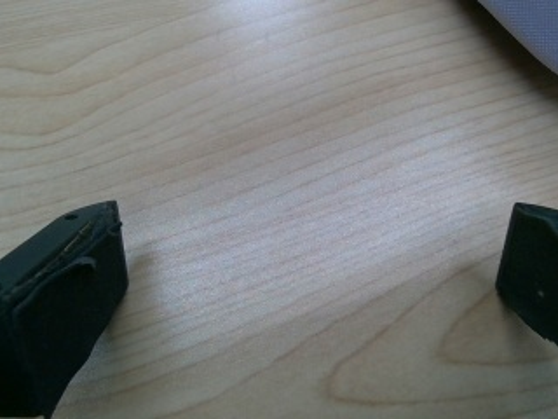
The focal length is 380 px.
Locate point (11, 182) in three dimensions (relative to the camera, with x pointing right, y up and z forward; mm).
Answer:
(-77, 8, 107)

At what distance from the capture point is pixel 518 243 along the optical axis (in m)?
0.076

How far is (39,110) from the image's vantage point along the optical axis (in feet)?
0.385

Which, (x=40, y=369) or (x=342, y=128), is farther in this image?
(x=342, y=128)

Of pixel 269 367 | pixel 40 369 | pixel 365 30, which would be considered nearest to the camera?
pixel 40 369

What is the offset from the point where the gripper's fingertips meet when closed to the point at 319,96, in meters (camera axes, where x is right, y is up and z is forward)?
(0.005, 0.038, 0.009)

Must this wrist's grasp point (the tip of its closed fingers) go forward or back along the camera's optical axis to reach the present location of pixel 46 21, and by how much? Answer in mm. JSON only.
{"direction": "forward", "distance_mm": 22}

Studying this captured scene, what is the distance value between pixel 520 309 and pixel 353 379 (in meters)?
0.040

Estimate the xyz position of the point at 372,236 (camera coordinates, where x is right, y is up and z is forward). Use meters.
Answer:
(0.025, -0.007, 0.101)

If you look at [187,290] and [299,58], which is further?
[299,58]

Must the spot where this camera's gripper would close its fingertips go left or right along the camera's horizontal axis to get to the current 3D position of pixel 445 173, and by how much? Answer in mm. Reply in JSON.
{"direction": "right", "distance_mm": 40}

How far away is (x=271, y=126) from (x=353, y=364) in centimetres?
7.0

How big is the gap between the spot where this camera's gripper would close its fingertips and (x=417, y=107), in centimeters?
5.0

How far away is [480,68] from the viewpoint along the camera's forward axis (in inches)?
4.95

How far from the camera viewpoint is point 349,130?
0.115m

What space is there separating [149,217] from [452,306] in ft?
0.269

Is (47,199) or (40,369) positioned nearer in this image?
(40,369)

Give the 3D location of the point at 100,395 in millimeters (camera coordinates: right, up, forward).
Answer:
(-41, -42, 85)

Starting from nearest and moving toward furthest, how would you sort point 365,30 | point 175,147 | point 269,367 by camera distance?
point 269,367 → point 175,147 → point 365,30

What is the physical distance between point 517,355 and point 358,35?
0.107 meters

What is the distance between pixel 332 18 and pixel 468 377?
119 millimetres

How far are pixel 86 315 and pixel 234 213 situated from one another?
1.79 inches

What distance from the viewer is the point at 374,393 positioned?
0.086 meters

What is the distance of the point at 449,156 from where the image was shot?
11.2cm

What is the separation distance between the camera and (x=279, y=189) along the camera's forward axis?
0.351 ft

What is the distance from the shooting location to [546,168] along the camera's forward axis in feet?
0.363

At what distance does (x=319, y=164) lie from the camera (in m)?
0.110
